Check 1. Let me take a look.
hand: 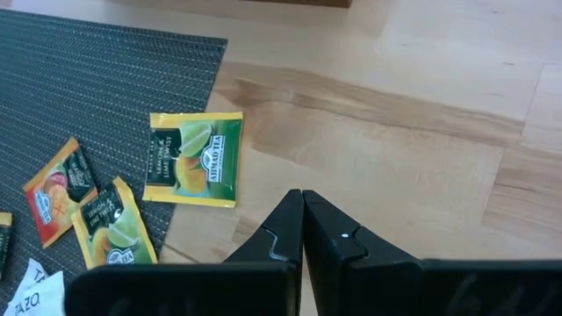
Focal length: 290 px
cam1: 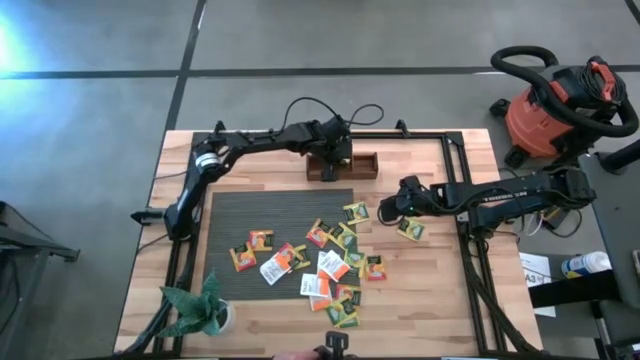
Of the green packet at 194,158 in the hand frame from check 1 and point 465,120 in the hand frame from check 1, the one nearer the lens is point 465,120 in the hand frame from check 1.
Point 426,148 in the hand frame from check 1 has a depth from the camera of one hundred fifty-six millimetres.
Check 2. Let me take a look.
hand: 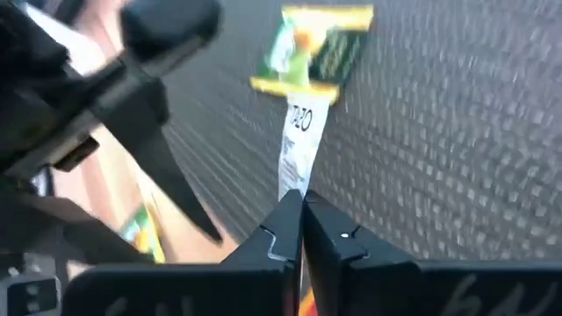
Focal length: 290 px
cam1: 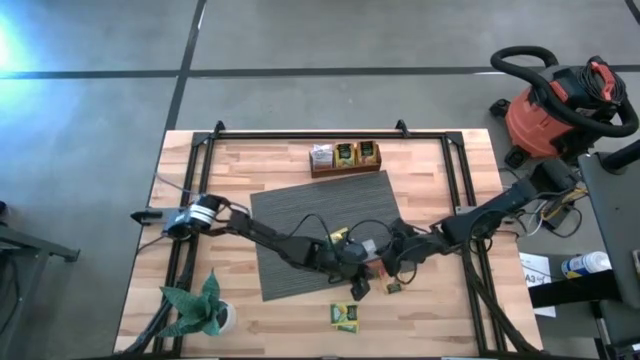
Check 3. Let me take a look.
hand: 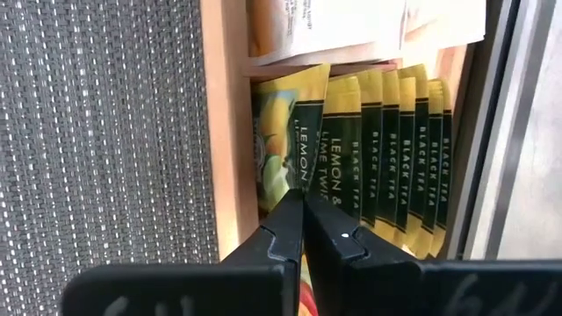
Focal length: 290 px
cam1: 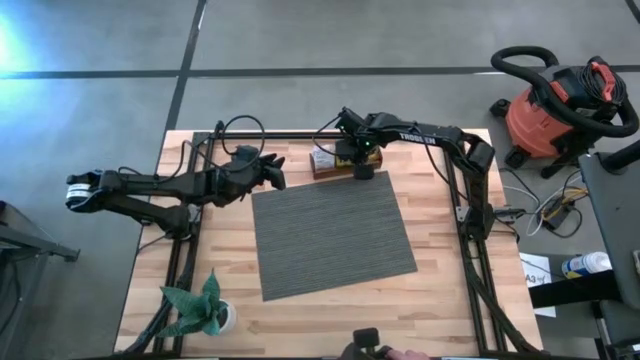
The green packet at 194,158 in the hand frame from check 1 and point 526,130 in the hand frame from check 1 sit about one hundred ninety-six millimetres from each other.
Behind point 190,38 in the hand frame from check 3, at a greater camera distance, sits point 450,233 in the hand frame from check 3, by forty-two millimetres.
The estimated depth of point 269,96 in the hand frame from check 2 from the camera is two hundred fourteen millimetres.
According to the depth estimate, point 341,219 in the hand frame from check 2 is eighty millimetres from the camera.
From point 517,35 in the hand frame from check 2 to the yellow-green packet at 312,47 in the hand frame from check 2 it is one hundred fifteen millimetres.
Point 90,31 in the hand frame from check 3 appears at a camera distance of one hundred forty-five millimetres.
